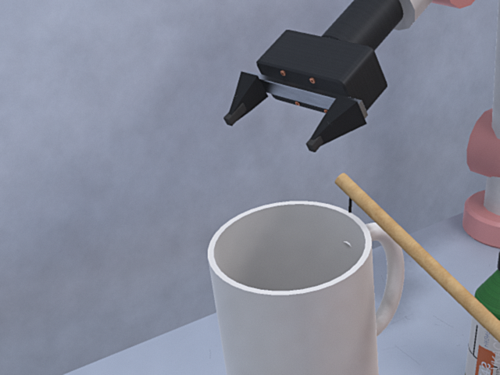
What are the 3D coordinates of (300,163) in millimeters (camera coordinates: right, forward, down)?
(68, 1309, -32)

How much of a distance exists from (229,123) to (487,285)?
28.0 centimetres

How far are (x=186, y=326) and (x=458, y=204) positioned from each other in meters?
0.680

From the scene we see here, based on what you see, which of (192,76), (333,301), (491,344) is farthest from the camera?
(192,76)

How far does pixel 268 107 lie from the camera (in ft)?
4.060

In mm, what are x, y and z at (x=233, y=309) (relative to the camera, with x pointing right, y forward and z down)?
(-8, 483, 61)

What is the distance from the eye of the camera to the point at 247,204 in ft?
4.182

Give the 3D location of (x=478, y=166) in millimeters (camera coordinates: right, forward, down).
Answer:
(279, 1187, -25)

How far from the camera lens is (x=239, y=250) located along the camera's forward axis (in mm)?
532

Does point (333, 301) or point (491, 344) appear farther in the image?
point (491, 344)

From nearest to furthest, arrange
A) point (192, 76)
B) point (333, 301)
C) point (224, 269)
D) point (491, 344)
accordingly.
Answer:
point (333, 301)
point (224, 269)
point (491, 344)
point (192, 76)

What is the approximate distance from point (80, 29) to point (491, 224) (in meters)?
0.540

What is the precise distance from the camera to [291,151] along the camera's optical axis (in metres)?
1.292

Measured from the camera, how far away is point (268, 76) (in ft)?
2.784

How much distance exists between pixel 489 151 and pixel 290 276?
67.1cm

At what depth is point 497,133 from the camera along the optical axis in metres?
1.158

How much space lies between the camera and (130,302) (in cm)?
121.0

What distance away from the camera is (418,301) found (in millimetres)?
1081

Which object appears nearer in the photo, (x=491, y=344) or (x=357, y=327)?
(x=357, y=327)

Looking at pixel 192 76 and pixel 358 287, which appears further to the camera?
pixel 192 76

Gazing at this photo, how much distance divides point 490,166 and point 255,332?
756 mm

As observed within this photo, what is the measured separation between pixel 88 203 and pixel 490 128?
1.592 ft

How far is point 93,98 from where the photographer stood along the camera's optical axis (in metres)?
1.072
